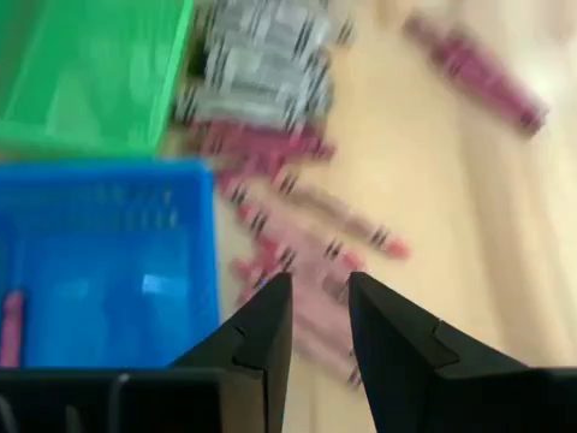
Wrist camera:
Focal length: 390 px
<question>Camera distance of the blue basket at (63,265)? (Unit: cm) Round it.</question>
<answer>19 cm</answer>
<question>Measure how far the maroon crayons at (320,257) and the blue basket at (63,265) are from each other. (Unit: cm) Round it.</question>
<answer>13 cm</answer>
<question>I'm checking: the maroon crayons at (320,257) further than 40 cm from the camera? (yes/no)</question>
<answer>no</answer>
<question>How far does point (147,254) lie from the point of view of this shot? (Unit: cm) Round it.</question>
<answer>20 cm</answer>
